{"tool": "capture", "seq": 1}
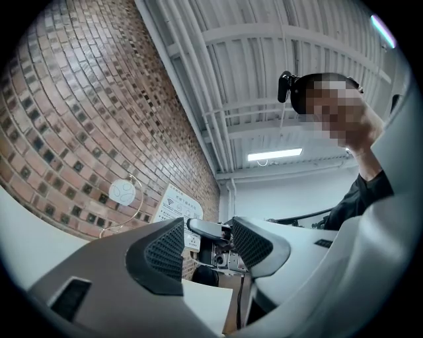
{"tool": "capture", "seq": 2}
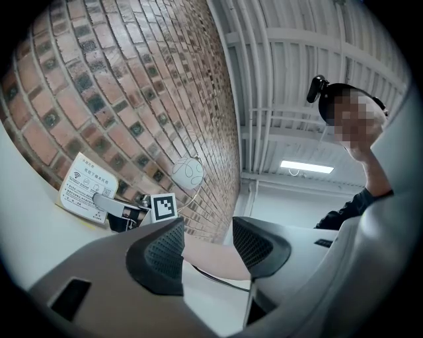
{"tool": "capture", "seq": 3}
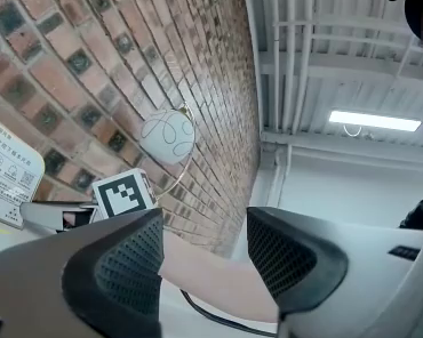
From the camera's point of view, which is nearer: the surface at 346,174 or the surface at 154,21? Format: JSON {"answer": "surface at 154,21"}
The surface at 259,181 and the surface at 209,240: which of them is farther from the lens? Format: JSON {"answer": "surface at 259,181"}
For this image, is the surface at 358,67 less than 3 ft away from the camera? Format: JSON {"answer": false}
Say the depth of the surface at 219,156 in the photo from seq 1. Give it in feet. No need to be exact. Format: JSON {"answer_ft": 8}
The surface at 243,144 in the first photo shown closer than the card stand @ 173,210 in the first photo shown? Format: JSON {"answer": false}
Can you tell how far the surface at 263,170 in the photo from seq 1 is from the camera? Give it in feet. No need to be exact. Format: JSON {"answer_ft": 9}
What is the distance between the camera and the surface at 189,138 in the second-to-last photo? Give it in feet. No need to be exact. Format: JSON {"answer_ft": 2}
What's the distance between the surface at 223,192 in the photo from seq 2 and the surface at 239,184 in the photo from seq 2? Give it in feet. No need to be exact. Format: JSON {"answer_ft": 6}
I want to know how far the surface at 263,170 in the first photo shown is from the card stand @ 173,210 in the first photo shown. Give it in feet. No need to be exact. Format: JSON {"answer_ft": 10}
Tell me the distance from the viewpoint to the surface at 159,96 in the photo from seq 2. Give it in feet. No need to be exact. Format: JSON {"answer_ft": 1}
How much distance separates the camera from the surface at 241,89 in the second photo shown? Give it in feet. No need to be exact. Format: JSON {"answer_ft": 5}
